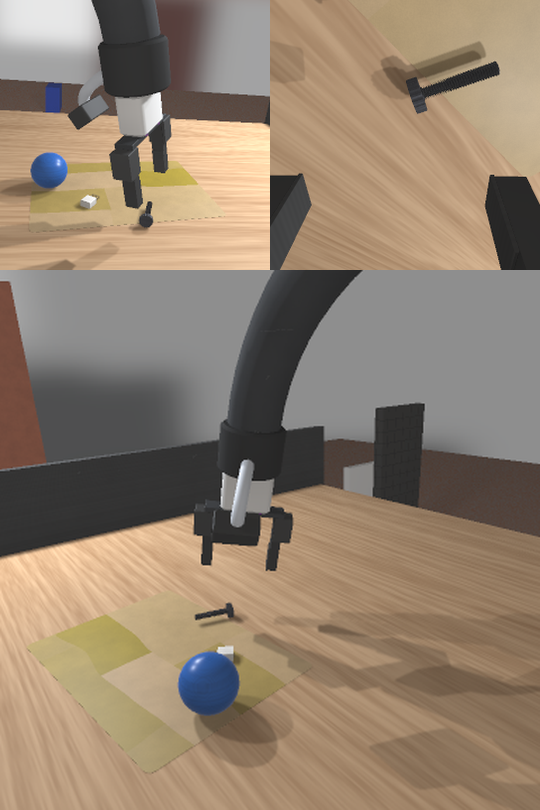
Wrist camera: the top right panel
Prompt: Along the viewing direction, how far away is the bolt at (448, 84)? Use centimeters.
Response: I'd estimate 14.4 cm.

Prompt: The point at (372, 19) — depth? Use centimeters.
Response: About 13.1 cm from the camera.

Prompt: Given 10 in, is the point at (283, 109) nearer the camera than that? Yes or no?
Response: yes

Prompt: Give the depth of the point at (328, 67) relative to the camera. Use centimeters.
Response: Roughly 14.5 cm.

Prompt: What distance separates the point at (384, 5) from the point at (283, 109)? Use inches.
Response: The distance is about 3.1 in.

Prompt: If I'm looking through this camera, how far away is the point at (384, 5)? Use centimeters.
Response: Roughly 12.8 cm from the viewpoint.

